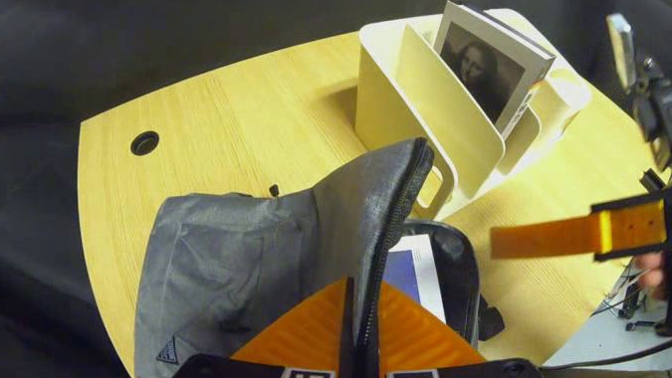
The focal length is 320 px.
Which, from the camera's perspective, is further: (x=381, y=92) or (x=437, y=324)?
(x=381, y=92)

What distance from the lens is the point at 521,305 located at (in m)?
0.340

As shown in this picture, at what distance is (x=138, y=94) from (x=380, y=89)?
0.493 m

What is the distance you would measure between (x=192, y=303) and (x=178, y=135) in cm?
33.3

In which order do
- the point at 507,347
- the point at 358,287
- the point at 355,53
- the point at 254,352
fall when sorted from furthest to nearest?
1. the point at 355,53
2. the point at 507,347
3. the point at 358,287
4. the point at 254,352

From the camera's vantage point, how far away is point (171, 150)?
483 millimetres

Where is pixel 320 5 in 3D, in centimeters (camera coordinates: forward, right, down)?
(55.0, -3.9, -42.3)

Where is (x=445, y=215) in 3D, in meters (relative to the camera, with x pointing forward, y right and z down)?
(0.414, 0.148, 0.043)

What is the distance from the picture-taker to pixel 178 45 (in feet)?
1.585

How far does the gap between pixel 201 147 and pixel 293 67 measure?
268 millimetres

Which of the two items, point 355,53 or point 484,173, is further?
point 355,53

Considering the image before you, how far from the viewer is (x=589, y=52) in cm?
82.1

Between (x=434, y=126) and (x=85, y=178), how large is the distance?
1.986ft

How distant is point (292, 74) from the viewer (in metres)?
0.585

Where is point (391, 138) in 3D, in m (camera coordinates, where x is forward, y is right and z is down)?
(0.405, 0.073, -0.074)

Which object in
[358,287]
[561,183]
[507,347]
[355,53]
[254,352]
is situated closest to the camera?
[254,352]

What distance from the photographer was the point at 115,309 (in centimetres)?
32.6

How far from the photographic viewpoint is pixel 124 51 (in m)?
0.425

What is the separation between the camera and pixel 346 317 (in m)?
0.110

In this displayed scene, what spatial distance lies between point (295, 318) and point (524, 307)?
36.7 cm

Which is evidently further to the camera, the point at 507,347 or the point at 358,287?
the point at 507,347

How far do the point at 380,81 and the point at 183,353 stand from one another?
419mm

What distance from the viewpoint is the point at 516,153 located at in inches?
16.20
